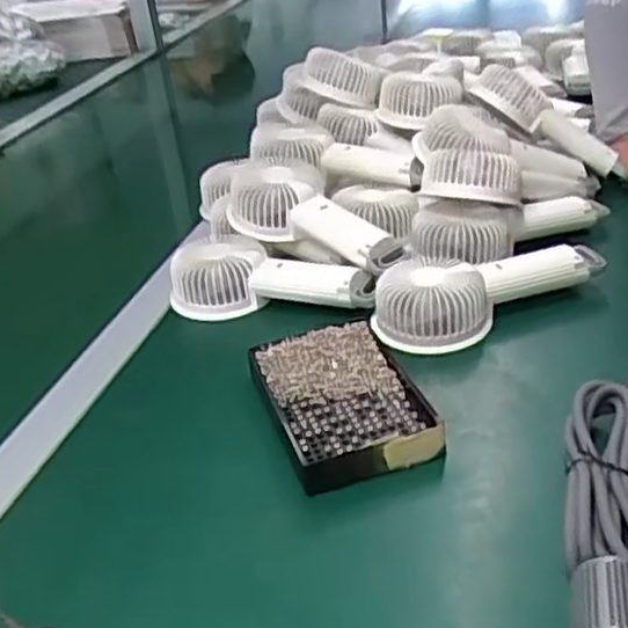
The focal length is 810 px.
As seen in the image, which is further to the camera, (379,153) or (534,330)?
(379,153)

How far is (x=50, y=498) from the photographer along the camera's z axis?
1.561 feet

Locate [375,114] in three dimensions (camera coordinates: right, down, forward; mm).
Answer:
(61, -198, 802)

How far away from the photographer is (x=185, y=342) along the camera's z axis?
0.639 m

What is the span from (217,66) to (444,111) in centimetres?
121.1

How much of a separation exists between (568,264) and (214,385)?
0.923 feet

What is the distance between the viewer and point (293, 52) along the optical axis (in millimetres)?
2555

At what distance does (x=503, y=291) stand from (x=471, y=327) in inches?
1.68

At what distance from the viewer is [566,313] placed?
625 millimetres

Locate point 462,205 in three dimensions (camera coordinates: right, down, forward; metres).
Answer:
(0.122, -0.089, 0.660)

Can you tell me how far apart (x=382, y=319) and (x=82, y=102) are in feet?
3.110

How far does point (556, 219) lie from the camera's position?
702mm

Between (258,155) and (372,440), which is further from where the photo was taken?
(258,155)

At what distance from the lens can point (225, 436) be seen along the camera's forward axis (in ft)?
1.807

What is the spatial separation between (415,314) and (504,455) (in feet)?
0.431

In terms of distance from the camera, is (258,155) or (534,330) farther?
(258,155)

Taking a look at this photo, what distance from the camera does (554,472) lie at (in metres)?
0.495

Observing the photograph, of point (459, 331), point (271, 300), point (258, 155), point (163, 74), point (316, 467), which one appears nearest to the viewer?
point (316, 467)

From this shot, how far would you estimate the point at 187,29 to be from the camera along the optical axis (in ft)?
5.273

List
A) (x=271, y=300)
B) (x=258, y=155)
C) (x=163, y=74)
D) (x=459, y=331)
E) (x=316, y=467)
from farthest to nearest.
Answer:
(x=163, y=74) → (x=258, y=155) → (x=271, y=300) → (x=459, y=331) → (x=316, y=467)

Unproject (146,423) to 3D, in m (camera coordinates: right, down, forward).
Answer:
(-0.114, 0.075, 0.552)

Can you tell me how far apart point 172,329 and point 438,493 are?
0.889 ft

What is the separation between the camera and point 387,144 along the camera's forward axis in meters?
0.774
